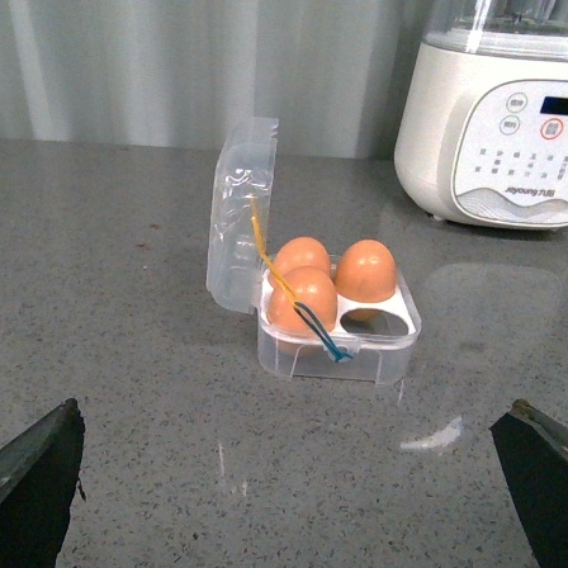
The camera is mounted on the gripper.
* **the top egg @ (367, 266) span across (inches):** 1.5
